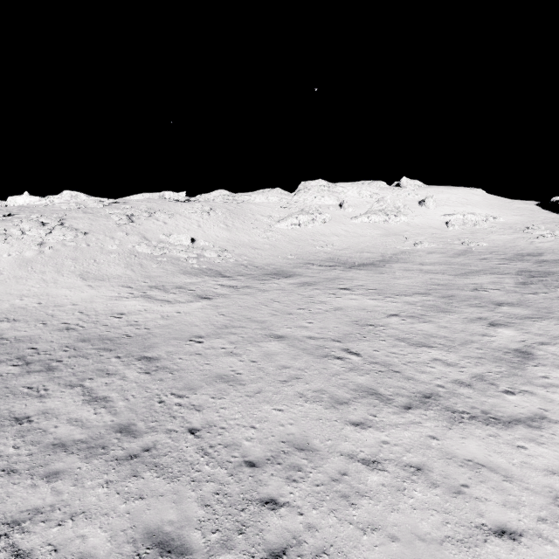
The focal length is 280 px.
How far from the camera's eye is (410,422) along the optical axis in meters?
10.1

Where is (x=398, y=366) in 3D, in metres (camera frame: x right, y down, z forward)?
(5.69, 4.15, 13.34)

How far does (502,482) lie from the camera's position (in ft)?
26.5

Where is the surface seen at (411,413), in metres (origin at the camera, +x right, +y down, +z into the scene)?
(4.97, 5.04, 10.50)

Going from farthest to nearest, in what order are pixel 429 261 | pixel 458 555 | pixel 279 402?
pixel 429 261, pixel 279 402, pixel 458 555

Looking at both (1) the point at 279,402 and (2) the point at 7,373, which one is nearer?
(1) the point at 279,402

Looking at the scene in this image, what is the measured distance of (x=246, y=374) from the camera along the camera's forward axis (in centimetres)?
1213

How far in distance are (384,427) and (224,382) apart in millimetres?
6271

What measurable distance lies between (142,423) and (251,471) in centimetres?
409

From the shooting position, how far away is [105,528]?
6.33 m

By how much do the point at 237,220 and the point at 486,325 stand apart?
37094mm

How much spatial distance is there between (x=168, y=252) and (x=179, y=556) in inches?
1105

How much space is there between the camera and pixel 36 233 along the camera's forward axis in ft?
94.1

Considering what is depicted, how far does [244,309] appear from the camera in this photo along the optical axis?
1902cm

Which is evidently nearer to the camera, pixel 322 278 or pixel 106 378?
pixel 106 378

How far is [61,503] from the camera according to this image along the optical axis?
6758mm

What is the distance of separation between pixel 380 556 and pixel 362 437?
10.8ft

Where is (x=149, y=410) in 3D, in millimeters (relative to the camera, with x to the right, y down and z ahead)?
(-4593, 4624, 9898)

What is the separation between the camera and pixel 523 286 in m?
23.4

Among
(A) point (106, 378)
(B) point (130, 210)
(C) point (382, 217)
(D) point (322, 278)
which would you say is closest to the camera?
(A) point (106, 378)

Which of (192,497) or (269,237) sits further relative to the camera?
(269,237)

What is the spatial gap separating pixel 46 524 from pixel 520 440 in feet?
45.5

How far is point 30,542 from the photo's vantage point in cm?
598
